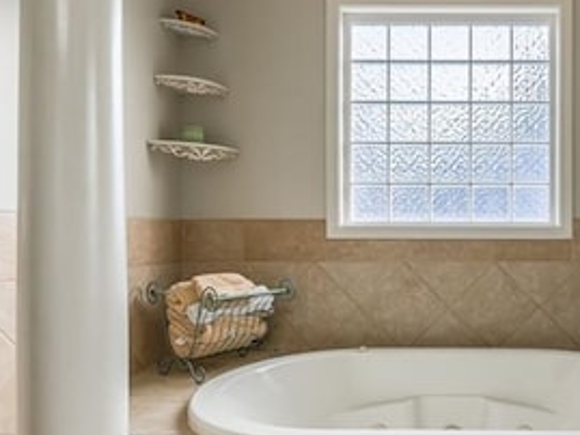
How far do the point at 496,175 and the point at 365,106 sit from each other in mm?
691

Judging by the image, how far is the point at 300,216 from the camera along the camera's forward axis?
107 inches

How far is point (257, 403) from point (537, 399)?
1.09 metres

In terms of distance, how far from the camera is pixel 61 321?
4.39 ft

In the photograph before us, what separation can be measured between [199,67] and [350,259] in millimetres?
1100

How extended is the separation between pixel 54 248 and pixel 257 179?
4.87 feet

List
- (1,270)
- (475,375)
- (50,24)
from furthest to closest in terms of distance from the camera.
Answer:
(475,375), (1,270), (50,24)

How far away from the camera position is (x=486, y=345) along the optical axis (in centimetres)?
246

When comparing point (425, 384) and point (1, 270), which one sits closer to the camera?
point (1, 270)

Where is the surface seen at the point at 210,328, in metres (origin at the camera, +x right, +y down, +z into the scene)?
(-0.27, 0.42, 2.39)

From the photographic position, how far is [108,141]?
1388 mm

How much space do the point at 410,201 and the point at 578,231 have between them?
777 mm

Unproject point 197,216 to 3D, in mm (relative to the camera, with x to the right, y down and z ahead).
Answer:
(-371, -6, 2836)

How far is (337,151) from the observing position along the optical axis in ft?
8.80

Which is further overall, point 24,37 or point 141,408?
point 141,408

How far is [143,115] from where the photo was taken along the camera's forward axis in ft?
8.52

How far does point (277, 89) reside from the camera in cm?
275

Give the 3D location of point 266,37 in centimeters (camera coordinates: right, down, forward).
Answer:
(-7, -81, 276)

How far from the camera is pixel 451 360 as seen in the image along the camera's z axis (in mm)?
2343

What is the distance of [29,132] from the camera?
1.36 metres

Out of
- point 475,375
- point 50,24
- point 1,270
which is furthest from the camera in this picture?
point 475,375

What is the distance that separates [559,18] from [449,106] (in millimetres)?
633

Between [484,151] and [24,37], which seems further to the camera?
[484,151]
